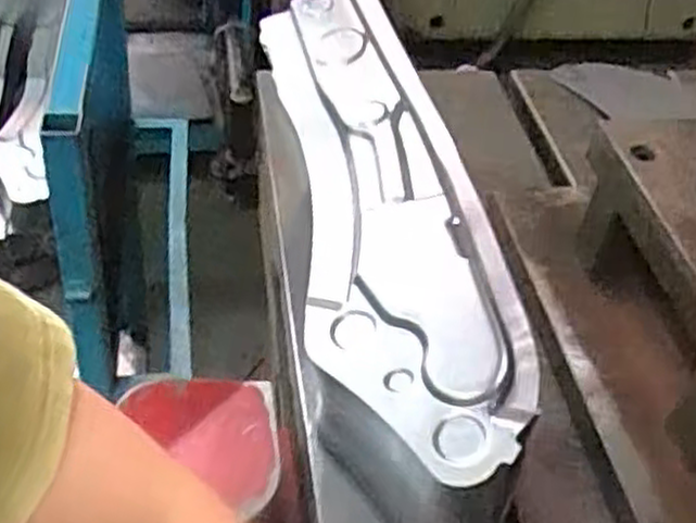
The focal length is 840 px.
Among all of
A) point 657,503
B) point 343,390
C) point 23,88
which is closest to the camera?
point 343,390

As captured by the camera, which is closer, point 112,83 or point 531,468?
point 531,468

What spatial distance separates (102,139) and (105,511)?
1485mm

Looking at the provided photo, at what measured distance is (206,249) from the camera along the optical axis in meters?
2.113

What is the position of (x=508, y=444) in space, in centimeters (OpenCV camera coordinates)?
(9.0, 10.2, 47.6)

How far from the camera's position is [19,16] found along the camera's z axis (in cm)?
139.4

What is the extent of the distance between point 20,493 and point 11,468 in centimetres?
1.0

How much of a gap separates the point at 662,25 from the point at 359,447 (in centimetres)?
242.1

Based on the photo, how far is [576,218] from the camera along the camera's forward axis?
30.05 inches

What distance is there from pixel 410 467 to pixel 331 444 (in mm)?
109

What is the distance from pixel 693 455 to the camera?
1.952ft

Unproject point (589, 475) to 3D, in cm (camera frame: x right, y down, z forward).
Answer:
(17.8, 15.8, 62.8)

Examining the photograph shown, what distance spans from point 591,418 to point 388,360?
0.209 meters

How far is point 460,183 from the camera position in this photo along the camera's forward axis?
1.970 feet

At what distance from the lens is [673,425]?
1.994 feet

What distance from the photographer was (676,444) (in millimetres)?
604

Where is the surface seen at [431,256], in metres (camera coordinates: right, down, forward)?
(0.055, -0.004, 0.559)

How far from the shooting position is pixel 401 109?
0.643m

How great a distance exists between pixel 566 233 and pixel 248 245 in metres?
1.316

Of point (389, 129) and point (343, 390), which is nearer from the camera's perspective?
point (343, 390)

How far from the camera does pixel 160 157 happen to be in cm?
168.8

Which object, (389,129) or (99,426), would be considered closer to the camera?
(99,426)

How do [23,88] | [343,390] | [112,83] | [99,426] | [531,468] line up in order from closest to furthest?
[99,426]
[343,390]
[531,468]
[23,88]
[112,83]
